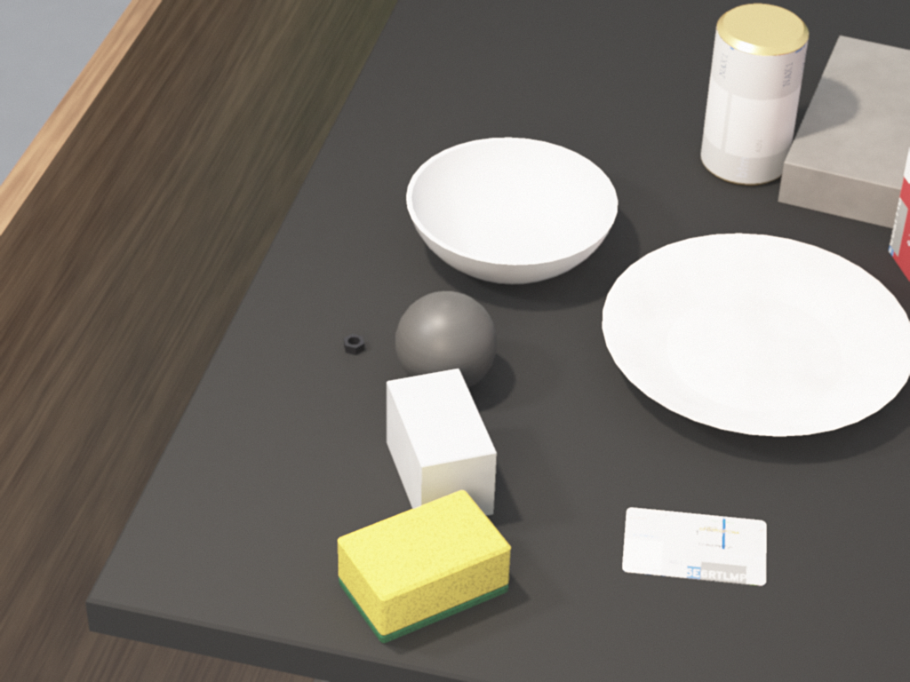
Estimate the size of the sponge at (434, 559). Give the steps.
Real span ~ 9.7 cm
Edge pixels: (347, 596), (499, 533)
Apparent span = sqrt((499 - 347)**2 + (596 - 533)**2) = 165 px
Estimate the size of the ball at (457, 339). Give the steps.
Real span ~ 6.5 cm
Edge pixels: (397, 328), (496, 346)
Apparent span = sqrt((496 - 397)**2 + (346 - 328)**2) = 101 px
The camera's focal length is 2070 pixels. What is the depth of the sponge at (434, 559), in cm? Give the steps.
Depth = focal length * real span / apparent span = 2070 * 9.7 / 165 = 121.7 cm
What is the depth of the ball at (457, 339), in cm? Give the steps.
Depth = focal length * real span / apparent span = 2070 * 6.5 / 101 = 133.2 cm
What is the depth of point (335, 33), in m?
1.93
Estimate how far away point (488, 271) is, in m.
1.41
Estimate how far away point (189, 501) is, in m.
1.29
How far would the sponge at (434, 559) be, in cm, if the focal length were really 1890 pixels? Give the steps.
Depth = focal length * real span / apparent span = 1890 * 9.7 / 165 = 111.1 cm
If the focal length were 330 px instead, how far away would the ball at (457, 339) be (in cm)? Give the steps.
Depth = focal length * real span / apparent span = 330 * 6.5 / 101 = 21.2 cm
